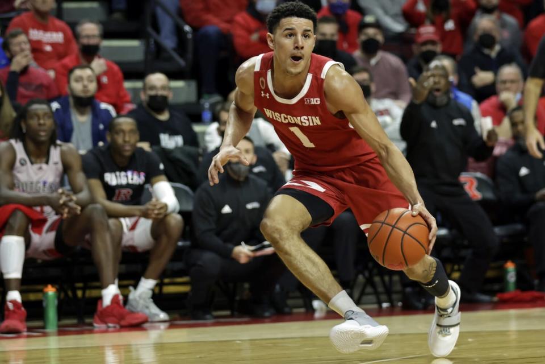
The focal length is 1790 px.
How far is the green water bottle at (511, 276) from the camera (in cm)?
1654.7
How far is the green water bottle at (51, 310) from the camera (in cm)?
1364.8
